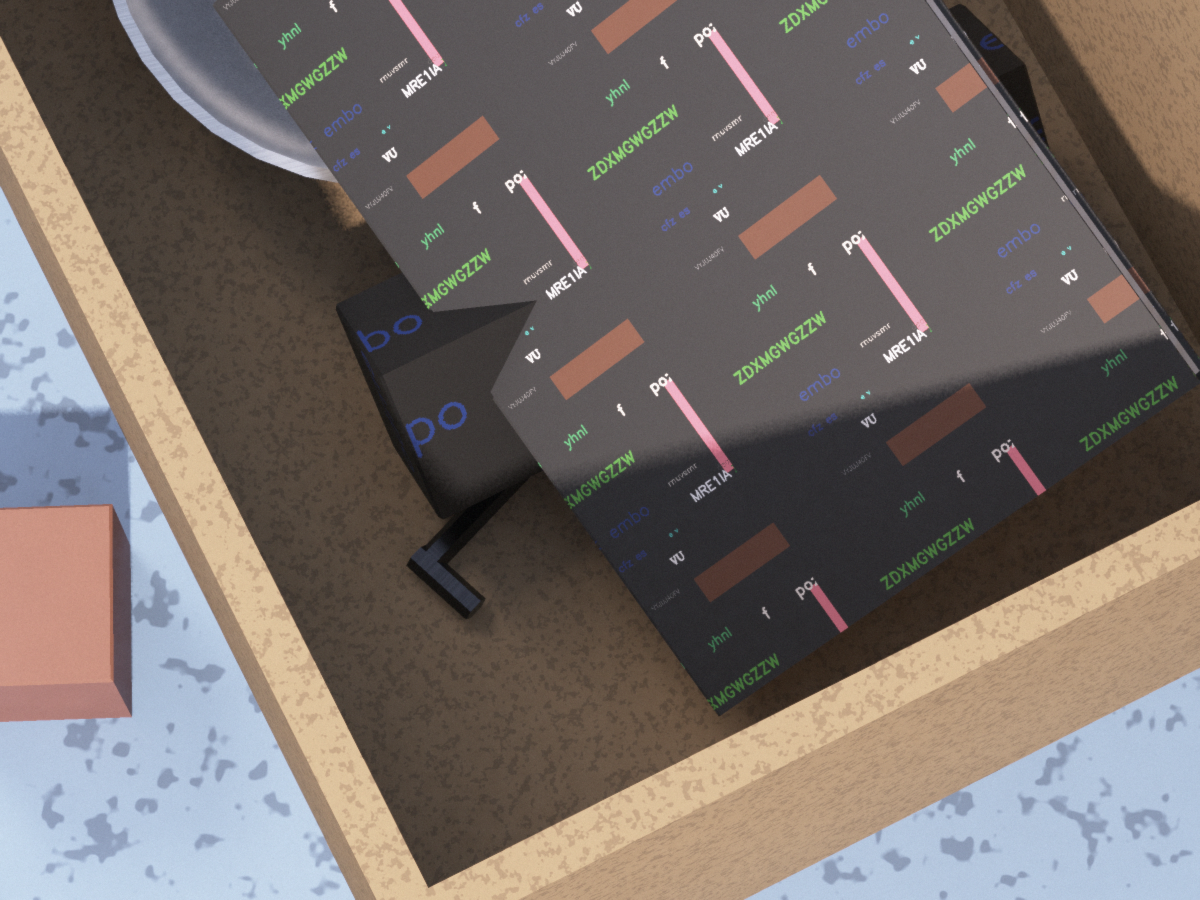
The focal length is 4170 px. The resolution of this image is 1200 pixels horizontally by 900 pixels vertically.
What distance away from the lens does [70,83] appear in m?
1.059

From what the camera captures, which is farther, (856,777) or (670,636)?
(670,636)

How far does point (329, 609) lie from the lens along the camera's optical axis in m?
1.024

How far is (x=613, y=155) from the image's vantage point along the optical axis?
0.971m

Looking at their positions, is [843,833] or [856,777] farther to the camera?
[843,833]

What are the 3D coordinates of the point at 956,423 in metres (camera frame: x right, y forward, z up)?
(0.082, 0.956, 0.006)

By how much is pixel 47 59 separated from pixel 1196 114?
0.976 ft

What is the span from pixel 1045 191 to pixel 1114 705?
0.466ft

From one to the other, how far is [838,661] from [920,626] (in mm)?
22

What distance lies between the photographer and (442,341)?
38.67 inches

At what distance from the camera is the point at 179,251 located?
1.048m

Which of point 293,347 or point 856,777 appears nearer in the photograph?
point 856,777

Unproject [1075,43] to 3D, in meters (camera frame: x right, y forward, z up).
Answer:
(0.117, 1.022, 0.100)

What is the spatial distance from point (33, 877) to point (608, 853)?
0.220m

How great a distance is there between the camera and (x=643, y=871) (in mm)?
885

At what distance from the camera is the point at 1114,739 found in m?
1.019

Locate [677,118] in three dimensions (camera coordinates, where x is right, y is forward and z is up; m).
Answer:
(0.018, 0.964, 0.077)

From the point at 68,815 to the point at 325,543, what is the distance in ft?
0.300

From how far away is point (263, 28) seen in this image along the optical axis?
0.993 meters

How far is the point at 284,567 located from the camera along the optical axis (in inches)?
40.41

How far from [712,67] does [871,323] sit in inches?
2.73
